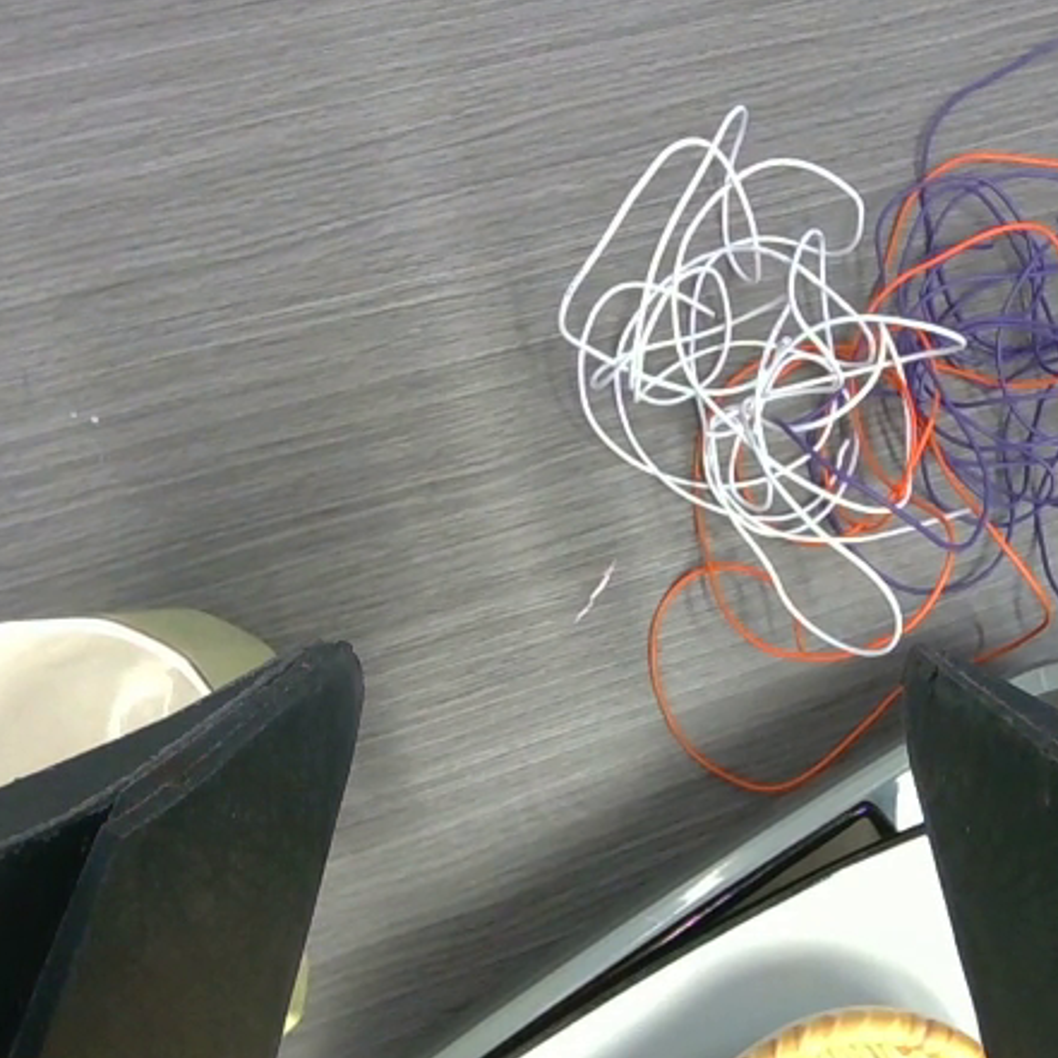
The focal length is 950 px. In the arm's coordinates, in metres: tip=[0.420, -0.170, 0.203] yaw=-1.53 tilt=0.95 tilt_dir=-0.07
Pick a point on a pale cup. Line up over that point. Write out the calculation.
Pale cup: pixel (27, 687)
Going straight down, the gripper lands at: (550, 632)
Offset right in the image: about -0.137 m
Offset up in the image: about -0.011 m
Image right, in the arm's axes = (cos(yaw), sin(yaw)) = (cos(-1.53), sin(-1.53)) = (0.041, -0.999)
Image up, in the arm's axes = (-sin(yaw), cos(yaw)) = (0.999, 0.041)
Move = offset right * image right + offset up * image up = -0.137 * (0.041, -0.999) + (-0.011) * (0.999, 0.041) = (-0.017, 0.136) m
New position = tip + move = (0.420, -0.170) + (-0.017, 0.136) = (0.403, -0.034) m
Distance to move = sqrt((-0.017)^2 + 0.136^2) = 0.137 m
Lined up already (within 0.02 m)? 0.137 >= 0.02, so no
